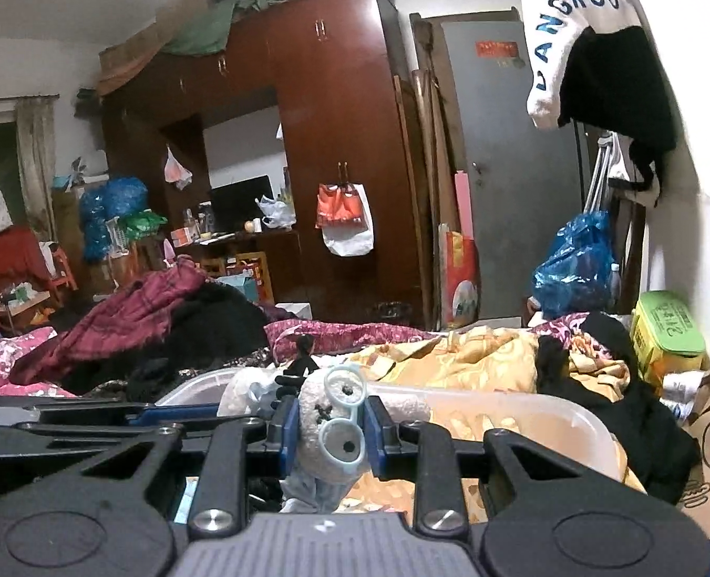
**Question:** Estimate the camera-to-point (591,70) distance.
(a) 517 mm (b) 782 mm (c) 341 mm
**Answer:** b

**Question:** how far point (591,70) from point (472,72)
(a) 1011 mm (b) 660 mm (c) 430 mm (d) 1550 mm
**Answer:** d

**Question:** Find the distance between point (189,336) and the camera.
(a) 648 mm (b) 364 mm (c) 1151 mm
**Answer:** c

